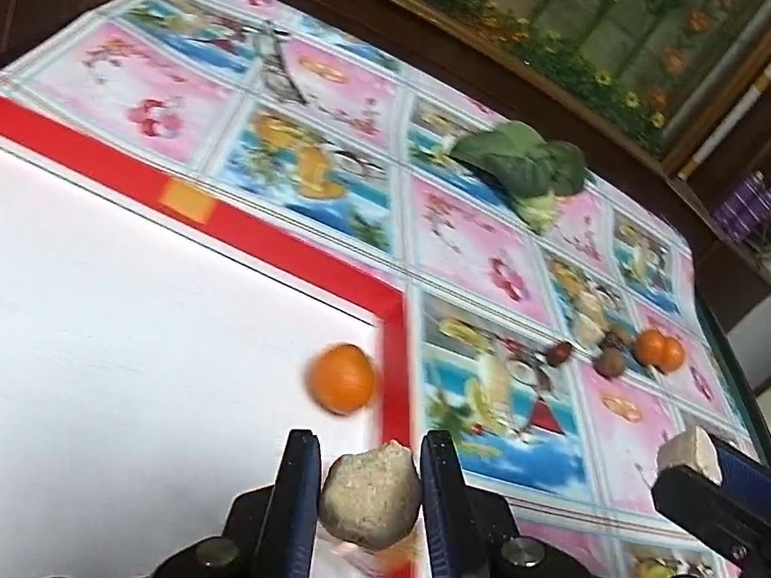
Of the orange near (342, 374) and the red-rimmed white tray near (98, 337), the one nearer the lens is the red-rimmed white tray.
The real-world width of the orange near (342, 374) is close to 2.9 cm.
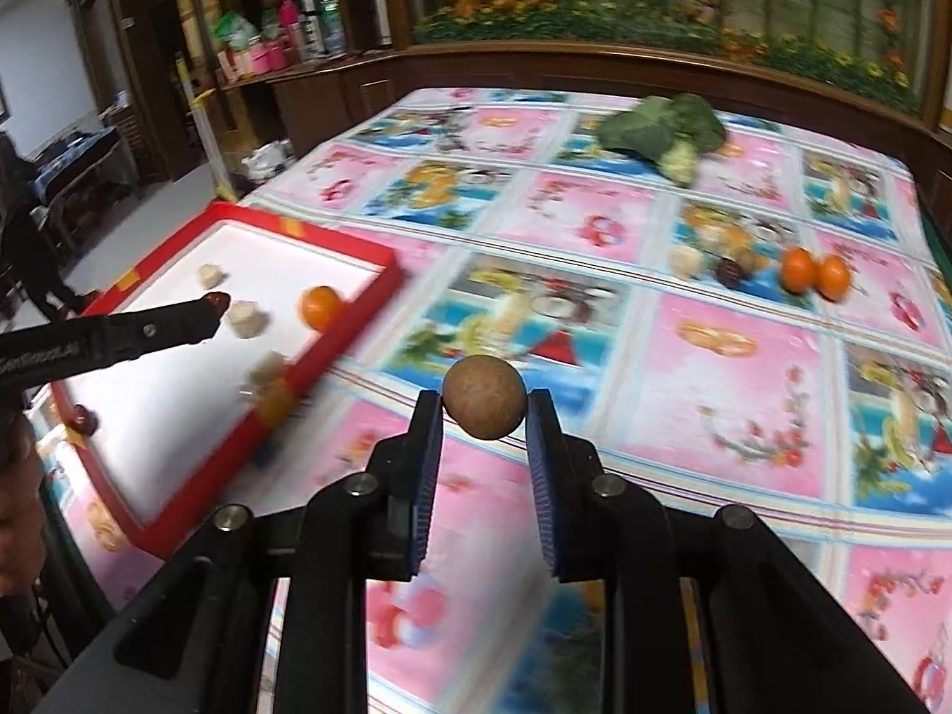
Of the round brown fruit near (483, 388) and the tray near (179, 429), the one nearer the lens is the round brown fruit.
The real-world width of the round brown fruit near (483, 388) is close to 2.4 cm.
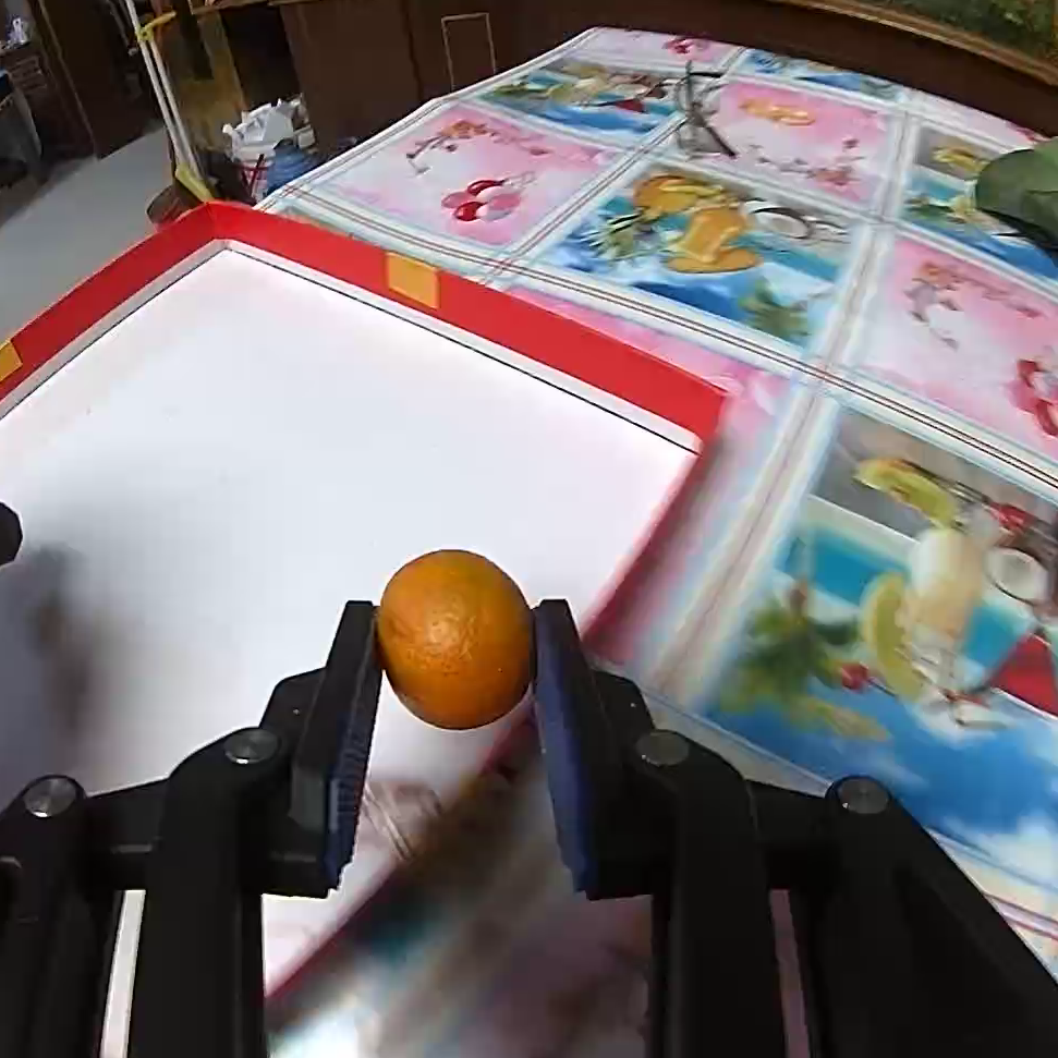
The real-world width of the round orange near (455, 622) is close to 2.5 cm.
